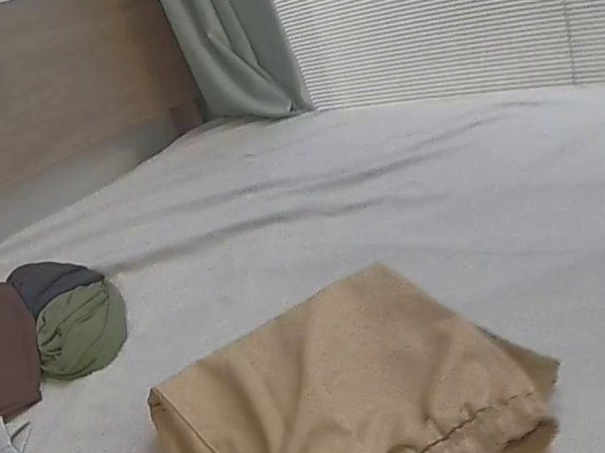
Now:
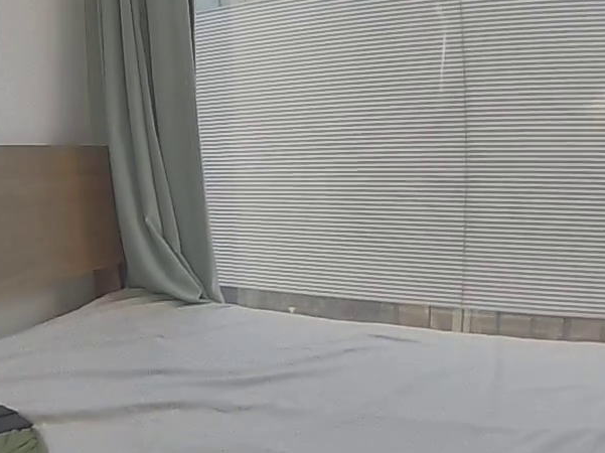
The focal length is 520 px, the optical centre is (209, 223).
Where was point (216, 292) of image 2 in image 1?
[308, 101]
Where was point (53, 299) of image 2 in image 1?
[130, 151]
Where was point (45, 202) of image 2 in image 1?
[92, 47]
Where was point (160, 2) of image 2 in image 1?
out of view
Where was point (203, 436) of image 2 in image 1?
[313, 247]
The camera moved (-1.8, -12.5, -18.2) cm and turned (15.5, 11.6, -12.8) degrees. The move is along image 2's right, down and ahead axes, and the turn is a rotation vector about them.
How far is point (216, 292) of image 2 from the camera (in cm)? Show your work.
Same point in image 1: (308, 101)
Lens distortion: small
With the camera's turn undone = (308, 101) rotated by (-15.5, -11.6, 12.8) degrees = (209, 256)
Parallax in y = 256 - 292 = -36 px
Pixels from centre = 256 - 223 = 33 px
Depth = (focal length * move down - pixels from centre * move ahead) / parallax = (520 * (-12.5) - 33 * (-18.2)) / (-36) = (-6500 - (-600.6)) / (-36) = -5899.4 / (-36) = 163.9 cm
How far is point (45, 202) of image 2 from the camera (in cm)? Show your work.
Same point in image 1: (92, 47)
Lens distortion: too large to triangulate
Depth by eye: about 145.7 cm
